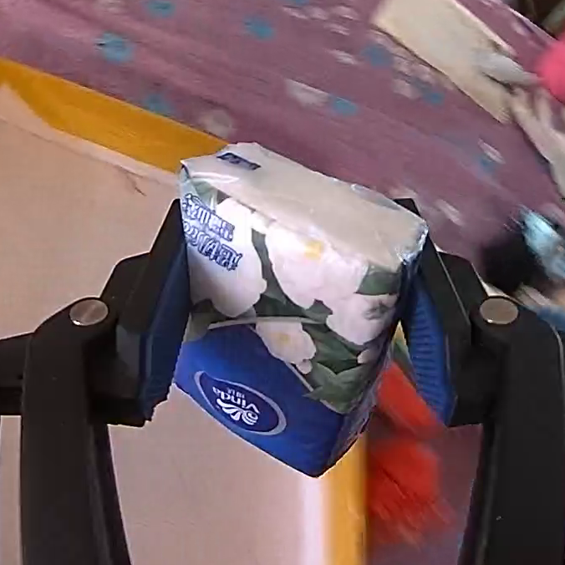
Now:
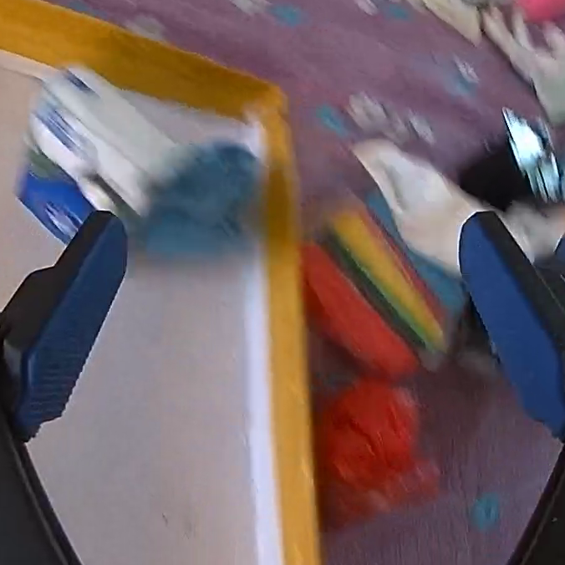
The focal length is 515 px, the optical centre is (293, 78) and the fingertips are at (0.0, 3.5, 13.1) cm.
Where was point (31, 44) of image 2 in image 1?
[115, 137]
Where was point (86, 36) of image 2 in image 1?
[165, 131]
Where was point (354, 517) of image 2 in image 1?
[383, 544]
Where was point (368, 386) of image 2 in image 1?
[397, 439]
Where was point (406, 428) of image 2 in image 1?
[426, 473]
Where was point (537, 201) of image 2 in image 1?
[547, 282]
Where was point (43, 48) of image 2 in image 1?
[127, 141]
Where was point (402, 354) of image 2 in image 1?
[427, 416]
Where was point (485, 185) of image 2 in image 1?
[503, 267]
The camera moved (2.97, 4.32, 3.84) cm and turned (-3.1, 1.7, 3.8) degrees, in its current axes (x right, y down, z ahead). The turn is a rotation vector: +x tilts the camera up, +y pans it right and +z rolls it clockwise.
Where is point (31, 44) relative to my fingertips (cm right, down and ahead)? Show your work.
In image 1: (115, 137)
Lens distortion: too large to triangulate
Depth by eye ~ 23.5 cm
Right of the camera ~ -13.2 cm
Down from the camera ~ -1.7 cm
Offset = (right, down, depth) - fingertips = (-13.2, -1.7, 23.5) - (0.0, 3.5, 13.1) = (-13.2, -5.2, 10.4) cm
Is that point where the fingertips would close? no
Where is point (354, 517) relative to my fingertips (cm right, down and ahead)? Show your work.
In image 1: (383, 544)
Lens distortion: too large to triangulate
Depth by eye ~ 15.3 cm
Right of the camera ~ 2.5 cm
Down from the camera ~ 18.1 cm
Offset = (right, down, depth) - fingertips = (2.5, 18.1, 15.3) - (0.0, 3.5, 13.1) = (2.5, 14.6, 2.2) cm
Is that point where the fingertips would close? no
